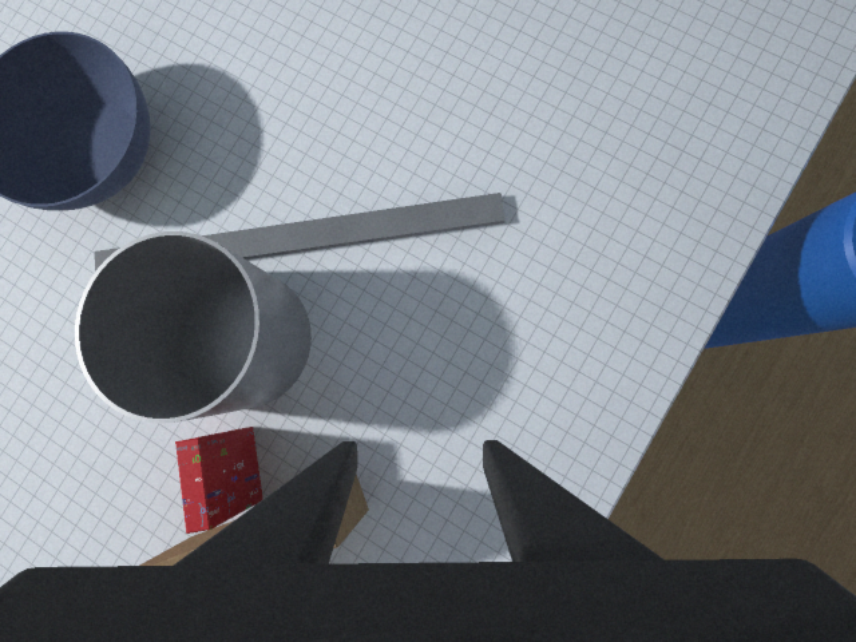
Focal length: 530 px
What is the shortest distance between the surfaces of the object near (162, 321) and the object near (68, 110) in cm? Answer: 7.3
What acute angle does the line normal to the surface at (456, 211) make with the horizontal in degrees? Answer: 90
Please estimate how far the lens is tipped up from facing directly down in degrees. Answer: 8
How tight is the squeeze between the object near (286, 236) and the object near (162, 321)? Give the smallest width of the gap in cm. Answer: 0.8
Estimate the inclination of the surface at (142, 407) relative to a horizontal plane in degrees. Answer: 89
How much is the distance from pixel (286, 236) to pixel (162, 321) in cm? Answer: 9.9
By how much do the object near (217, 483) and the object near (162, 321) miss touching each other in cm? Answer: 1.0
